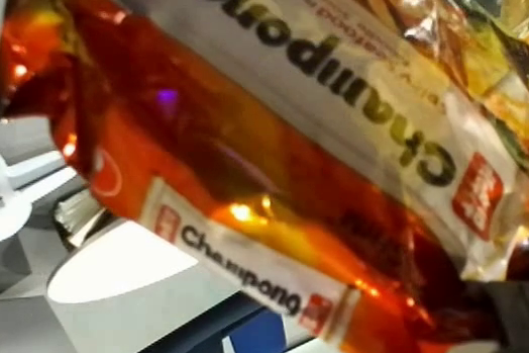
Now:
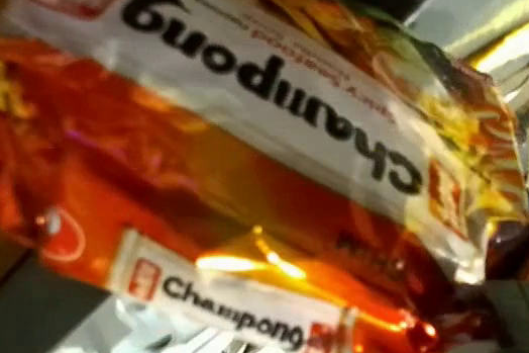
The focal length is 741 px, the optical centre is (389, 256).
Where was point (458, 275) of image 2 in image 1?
moved
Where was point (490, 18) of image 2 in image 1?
out of view
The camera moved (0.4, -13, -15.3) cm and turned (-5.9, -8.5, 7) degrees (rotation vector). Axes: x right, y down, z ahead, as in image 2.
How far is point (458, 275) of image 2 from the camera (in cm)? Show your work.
Same point in image 1: it moved, so can't triangulate
Depth ≈ 16.1 cm
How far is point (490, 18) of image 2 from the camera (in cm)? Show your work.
Same point in image 1: out of view, so can't triangulate
Depth ≈ 29.4 cm
